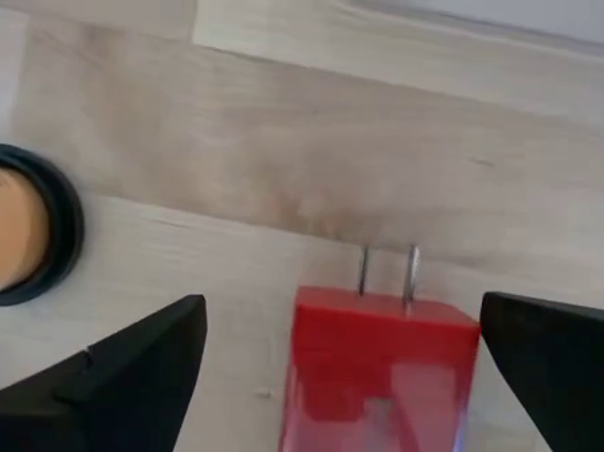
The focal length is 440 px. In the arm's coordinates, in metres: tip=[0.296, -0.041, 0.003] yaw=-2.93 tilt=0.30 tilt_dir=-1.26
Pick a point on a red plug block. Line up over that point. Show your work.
Red plug block: pixel (383, 356)
Spot straight below the gripper: (350, 313)
Offset right in the picture: about 0.007 m
Offset up in the picture: about -0.008 m
Picture right, in the arm's axes = (cos(yaw), sin(yaw)) = (cos(-2.93), sin(-2.93)) = (-0.978, -0.210)
Picture up, in the arm's axes = (-sin(yaw), cos(yaw)) = (0.210, -0.978)
Move = offset right * picture right + offset up * picture up = 0.007 * (-0.978, -0.210) + (-0.008) * (0.210, -0.978) = (-0.009, 0.006) m
New position = tip + move = (0.296, -0.041) + (-0.009, 0.006) = (0.287, -0.035) m
Distance to move = sqrt((-0.009)^2 + 0.006^2) = 0.011 m
Lined up before the move (within 0.02 m)? 0.011 < 0.02, so yes
